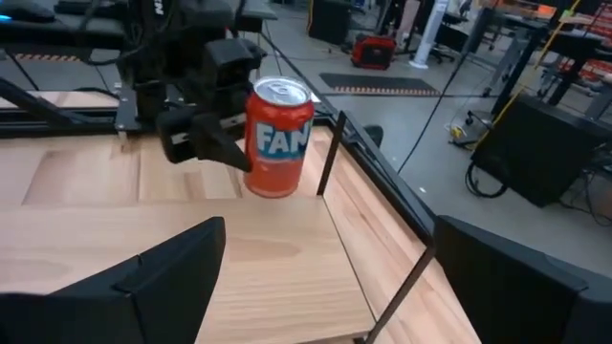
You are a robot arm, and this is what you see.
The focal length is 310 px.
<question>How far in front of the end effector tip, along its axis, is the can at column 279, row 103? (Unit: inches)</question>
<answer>Counting only the direction the gripper points, the can at column 279, row 103 is ahead of the jaw tips by 7.0 inches.</answer>
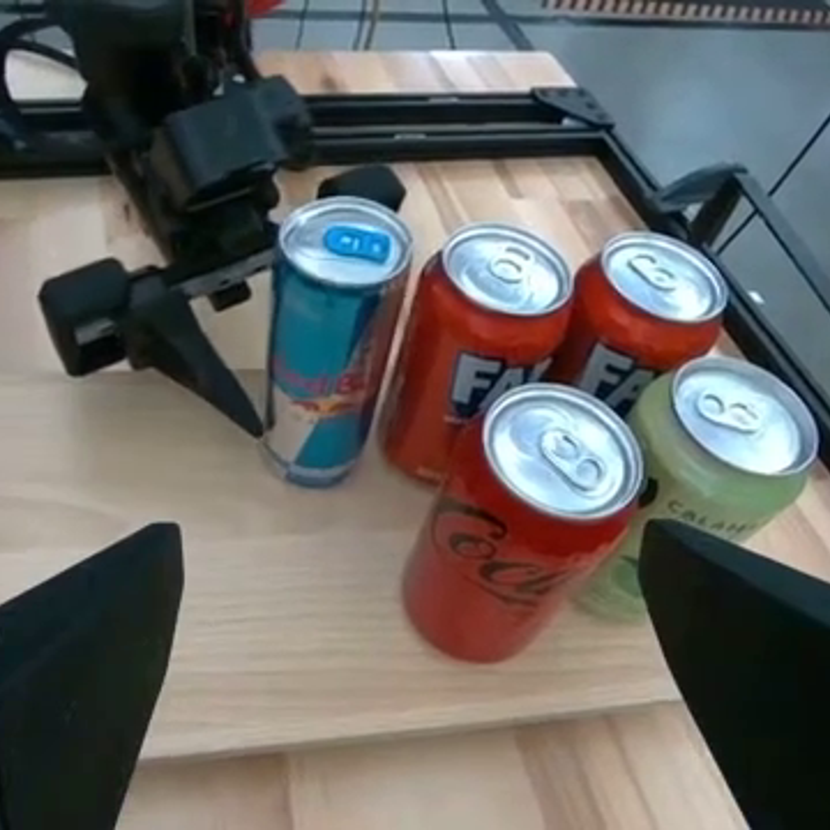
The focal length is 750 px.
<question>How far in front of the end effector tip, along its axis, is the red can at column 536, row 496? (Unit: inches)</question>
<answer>Counting only the direction the gripper points, the red can at column 536, row 496 is ahead of the jaw tips by 4.6 inches.</answer>
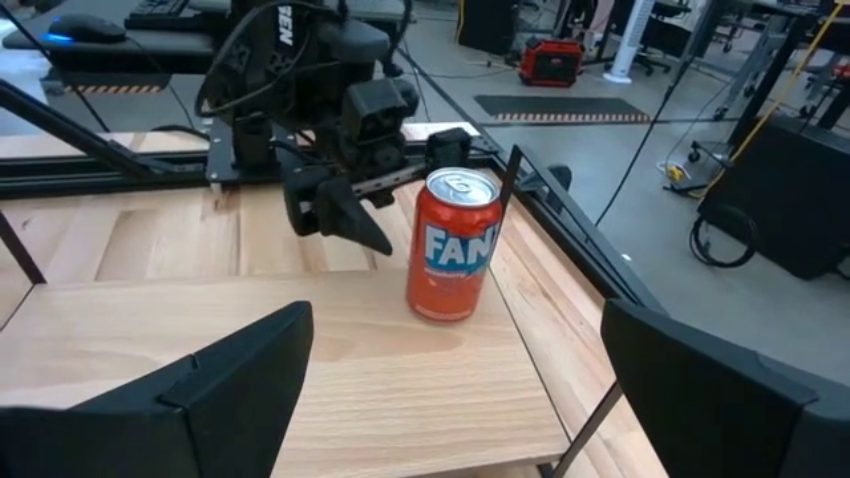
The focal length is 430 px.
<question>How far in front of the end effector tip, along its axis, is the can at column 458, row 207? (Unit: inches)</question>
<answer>Counting only the direction the gripper points, the can at column 458, row 207 is ahead of the jaw tips by 7.6 inches.</answer>
